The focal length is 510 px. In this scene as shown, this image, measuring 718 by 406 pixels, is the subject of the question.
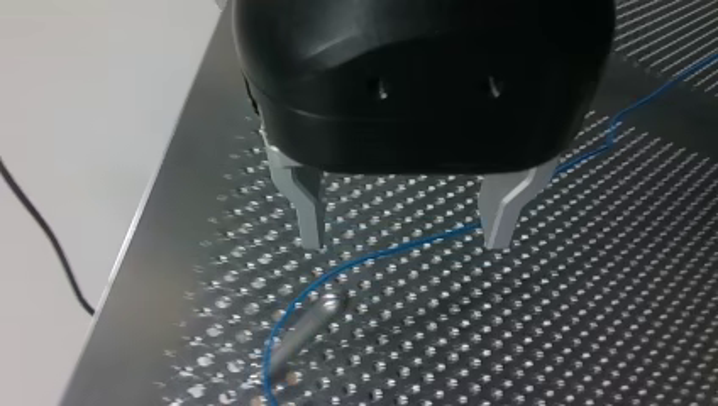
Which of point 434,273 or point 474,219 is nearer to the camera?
point 434,273

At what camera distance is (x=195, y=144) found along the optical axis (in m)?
0.403

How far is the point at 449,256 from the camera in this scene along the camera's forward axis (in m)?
0.444

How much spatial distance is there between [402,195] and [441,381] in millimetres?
160

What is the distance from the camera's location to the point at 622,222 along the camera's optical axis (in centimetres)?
54.5

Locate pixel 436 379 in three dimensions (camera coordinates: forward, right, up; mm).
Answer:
(390, 54, -122)

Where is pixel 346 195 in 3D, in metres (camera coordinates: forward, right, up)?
(0.433, -0.016, 0.020)

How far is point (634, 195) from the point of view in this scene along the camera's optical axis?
57.2 centimetres

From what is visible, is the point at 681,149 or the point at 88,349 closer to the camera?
the point at 88,349

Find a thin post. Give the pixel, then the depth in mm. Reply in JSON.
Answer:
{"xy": [312, 318], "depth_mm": 233}

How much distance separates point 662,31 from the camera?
762mm

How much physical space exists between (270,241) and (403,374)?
143 millimetres

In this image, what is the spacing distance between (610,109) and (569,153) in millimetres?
116

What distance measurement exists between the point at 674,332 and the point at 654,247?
91 mm

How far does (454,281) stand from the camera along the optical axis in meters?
0.435

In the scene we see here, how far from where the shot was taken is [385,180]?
1.495 feet

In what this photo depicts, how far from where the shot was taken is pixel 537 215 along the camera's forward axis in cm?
50.4

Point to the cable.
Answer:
[381,254]
